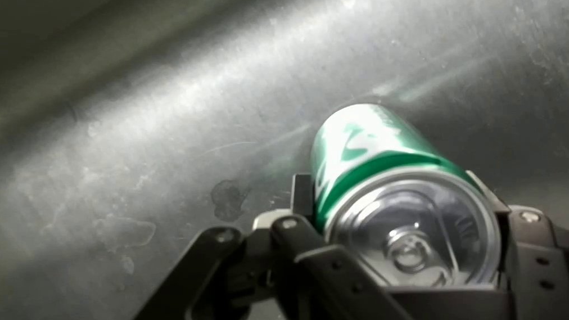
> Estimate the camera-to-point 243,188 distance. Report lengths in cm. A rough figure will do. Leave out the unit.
23
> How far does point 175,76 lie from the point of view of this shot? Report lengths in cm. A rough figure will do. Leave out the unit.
22
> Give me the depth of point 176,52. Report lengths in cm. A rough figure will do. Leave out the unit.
22
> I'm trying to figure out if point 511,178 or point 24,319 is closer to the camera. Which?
point 511,178
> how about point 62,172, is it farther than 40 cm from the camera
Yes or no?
no
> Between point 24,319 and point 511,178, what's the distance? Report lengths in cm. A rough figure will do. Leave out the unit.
29
